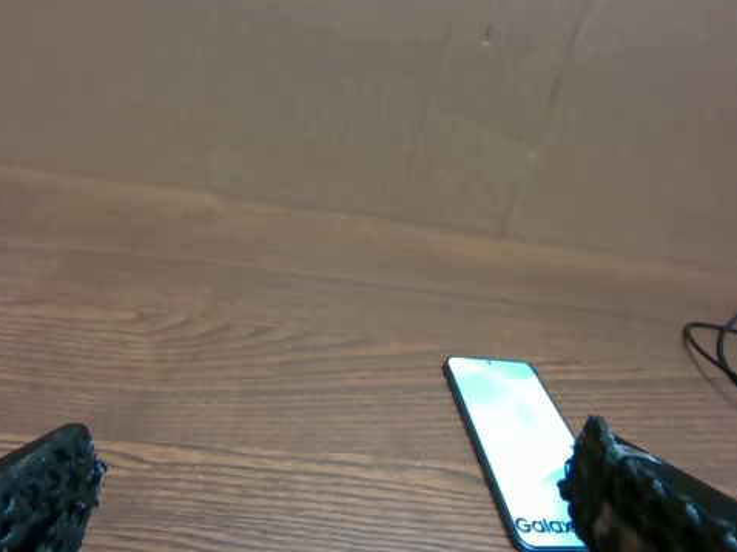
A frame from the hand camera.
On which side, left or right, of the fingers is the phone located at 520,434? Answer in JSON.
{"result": "right"}
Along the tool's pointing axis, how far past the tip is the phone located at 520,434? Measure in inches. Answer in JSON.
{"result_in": 7.3}
